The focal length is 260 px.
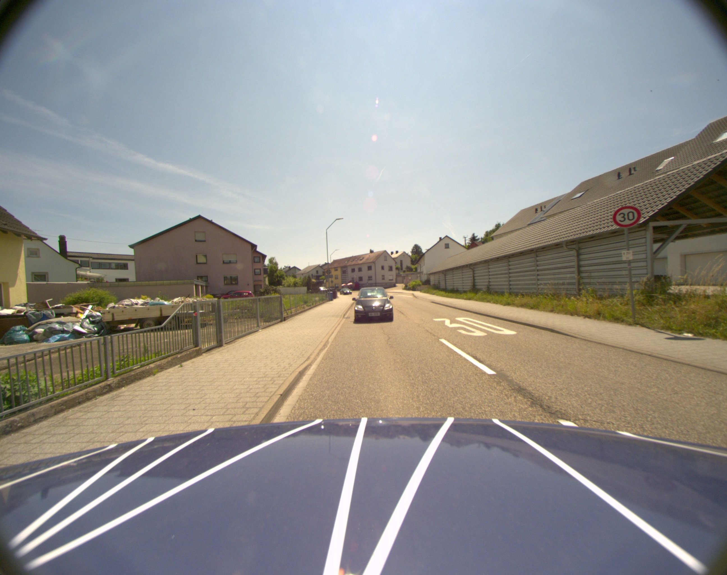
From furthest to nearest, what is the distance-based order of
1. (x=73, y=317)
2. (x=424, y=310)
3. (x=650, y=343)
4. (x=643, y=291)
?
(x=424, y=310) > (x=73, y=317) > (x=643, y=291) > (x=650, y=343)

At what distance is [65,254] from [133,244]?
55.2ft

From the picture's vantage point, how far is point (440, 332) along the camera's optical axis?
871cm

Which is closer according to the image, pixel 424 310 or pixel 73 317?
pixel 73 317

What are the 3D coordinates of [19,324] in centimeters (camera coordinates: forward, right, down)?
(972, -1317, 128)

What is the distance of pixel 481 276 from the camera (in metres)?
20.5

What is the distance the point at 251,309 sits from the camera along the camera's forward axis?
908 centimetres

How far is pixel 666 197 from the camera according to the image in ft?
27.3

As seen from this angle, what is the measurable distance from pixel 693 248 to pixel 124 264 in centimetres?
8203

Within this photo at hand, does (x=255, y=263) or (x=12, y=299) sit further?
(x=255, y=263)

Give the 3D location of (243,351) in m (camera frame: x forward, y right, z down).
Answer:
(6.91, -3.28, 1.64)

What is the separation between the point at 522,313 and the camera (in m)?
11.2

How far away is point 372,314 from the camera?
12.1m

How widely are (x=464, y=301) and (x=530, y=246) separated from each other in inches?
238

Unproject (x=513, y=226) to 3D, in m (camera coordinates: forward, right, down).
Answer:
(37.18, 21.69, -9.23)

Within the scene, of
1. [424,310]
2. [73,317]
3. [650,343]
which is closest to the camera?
[650,343]

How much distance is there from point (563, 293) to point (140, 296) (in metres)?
30.6

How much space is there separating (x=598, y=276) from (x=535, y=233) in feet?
21.2

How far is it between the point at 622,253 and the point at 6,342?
21216mm

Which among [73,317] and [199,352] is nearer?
[199,352]

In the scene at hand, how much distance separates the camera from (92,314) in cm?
1115

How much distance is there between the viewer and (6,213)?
11.2 metres

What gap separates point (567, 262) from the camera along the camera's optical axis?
11449 mm
